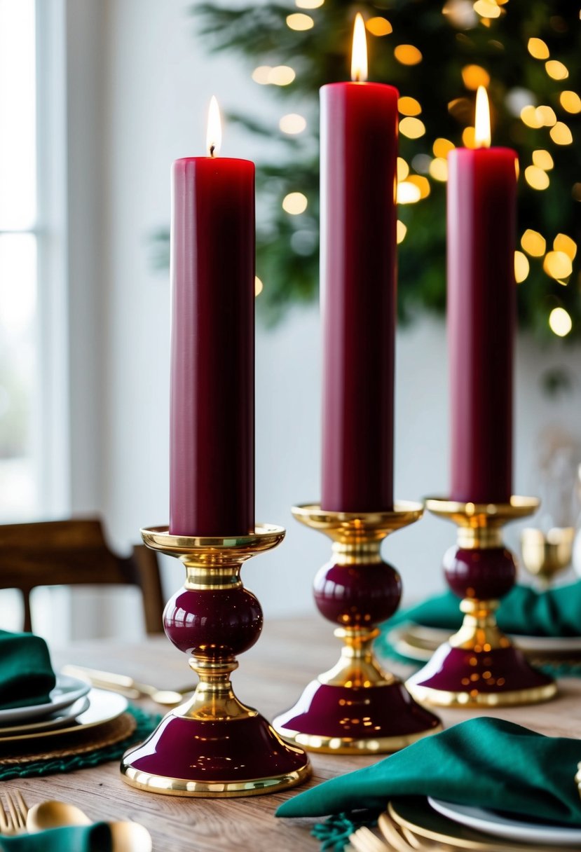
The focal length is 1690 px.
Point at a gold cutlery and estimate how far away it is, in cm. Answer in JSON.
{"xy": [127, 684], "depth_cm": 118.7}
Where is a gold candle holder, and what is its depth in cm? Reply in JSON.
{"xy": [213, 710], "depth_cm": 94.9}
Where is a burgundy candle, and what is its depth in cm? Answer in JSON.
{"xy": [358, 291], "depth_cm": 105.0}
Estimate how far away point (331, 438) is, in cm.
105.8
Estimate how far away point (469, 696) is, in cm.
112.9
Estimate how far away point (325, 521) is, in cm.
103.4
